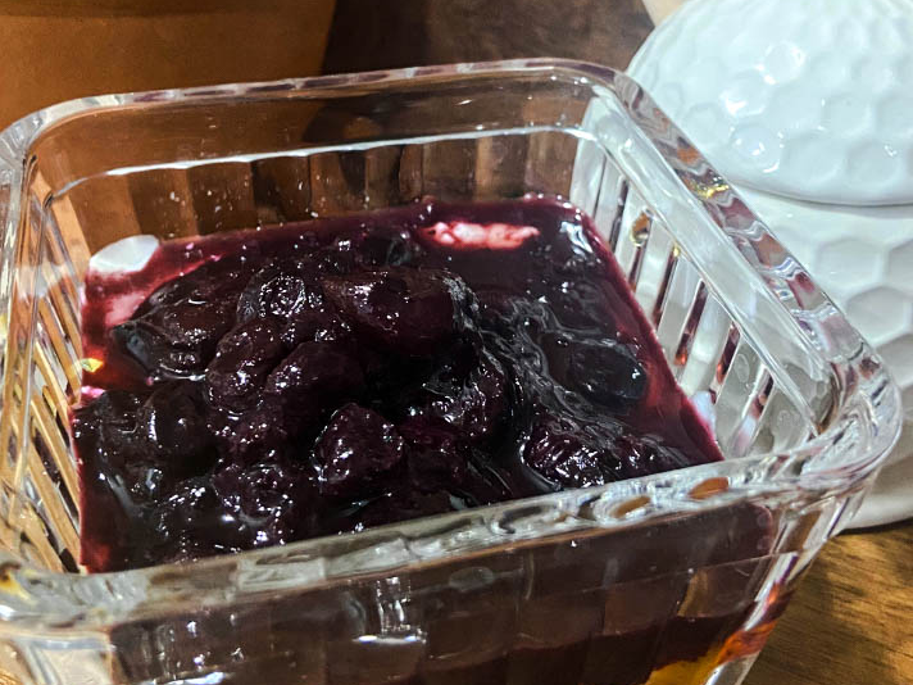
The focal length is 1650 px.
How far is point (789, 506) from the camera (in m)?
0.196
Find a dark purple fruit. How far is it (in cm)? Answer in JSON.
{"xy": [404, 308], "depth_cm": 22.4}
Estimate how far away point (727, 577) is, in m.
0.202
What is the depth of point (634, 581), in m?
0.195
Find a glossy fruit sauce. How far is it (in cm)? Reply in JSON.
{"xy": [366, 377], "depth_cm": 22.2}
